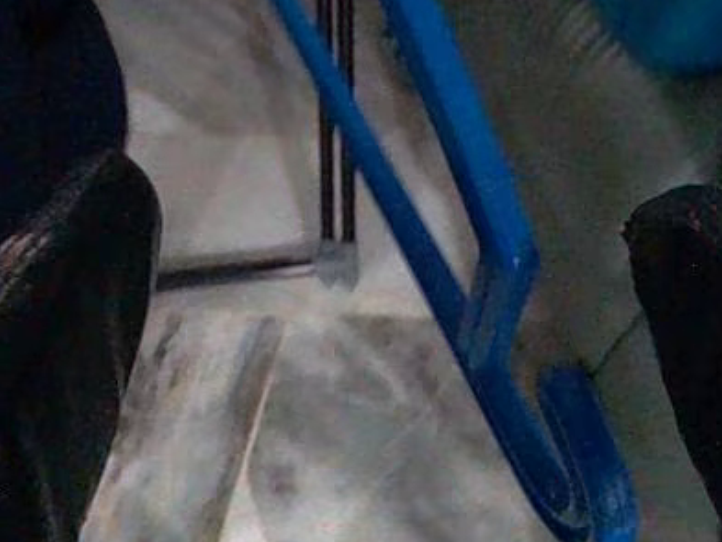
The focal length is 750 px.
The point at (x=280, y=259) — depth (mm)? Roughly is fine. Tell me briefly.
937 millimetres, roughly.
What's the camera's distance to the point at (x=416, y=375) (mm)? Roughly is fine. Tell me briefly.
Roughly 897 millimetres.
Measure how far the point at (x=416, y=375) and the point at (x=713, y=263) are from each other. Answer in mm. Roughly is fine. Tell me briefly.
825 millimetres or so.
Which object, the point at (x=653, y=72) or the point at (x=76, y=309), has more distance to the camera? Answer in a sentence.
The more distant is the point at (x=653, y=72).
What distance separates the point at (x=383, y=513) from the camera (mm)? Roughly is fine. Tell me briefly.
804 millimetres.
